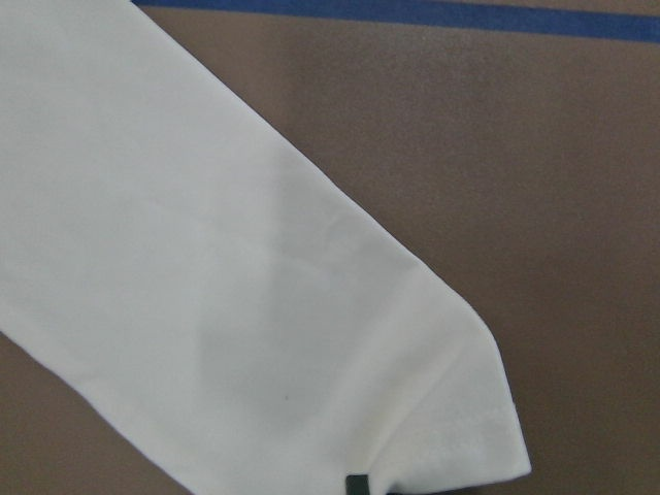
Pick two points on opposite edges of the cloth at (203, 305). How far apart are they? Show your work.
True size: about 12.9 cm
Endpoints: (105, 418), (321, 173)
Size in the image = sqrt((321 - 105)^2 + (418 - 173)^2) = 327 px
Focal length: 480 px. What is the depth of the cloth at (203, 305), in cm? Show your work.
Distance = focal length * true size / size in the image = 480 * 12.9 / 327 = 18.9 cm
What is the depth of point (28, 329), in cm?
19.4
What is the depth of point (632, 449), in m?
0.172
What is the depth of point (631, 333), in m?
0.175
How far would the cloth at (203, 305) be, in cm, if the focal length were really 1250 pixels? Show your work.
Distance = focal length * true size / size in the image = 1250 * 12.9 / 327 = 49.3 cm
